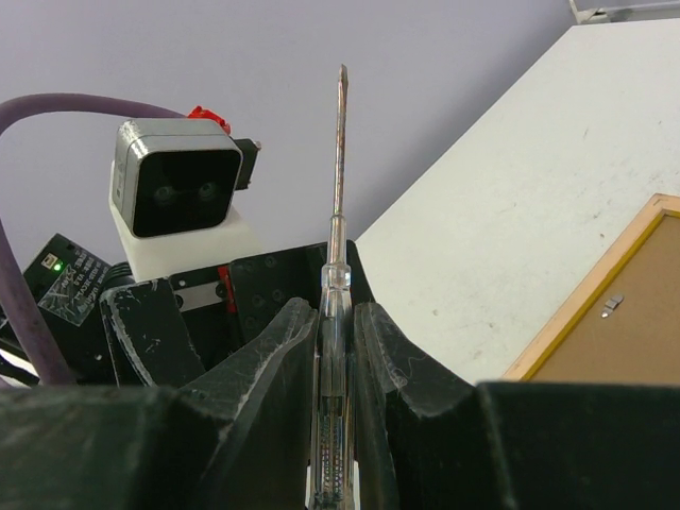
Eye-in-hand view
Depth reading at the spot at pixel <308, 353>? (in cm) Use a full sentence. The camera depth at the spot at pixel <308, 353> is 10.4 centimetres.
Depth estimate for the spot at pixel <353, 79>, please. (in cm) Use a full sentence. The distance between the camera and the spot at pixel <353, 79> comes out to 64.2 centimetres.
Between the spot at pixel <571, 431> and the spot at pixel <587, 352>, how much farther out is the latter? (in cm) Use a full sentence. The distance from the camera to the spot at pixel <587, 352> minus the distance to the spot at pixel <571, 431> comes out to 31.8 centimetres.
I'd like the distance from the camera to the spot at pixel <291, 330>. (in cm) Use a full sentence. The range from the camera to the spot at pixel <291, 330> is 11.2 centimetres.
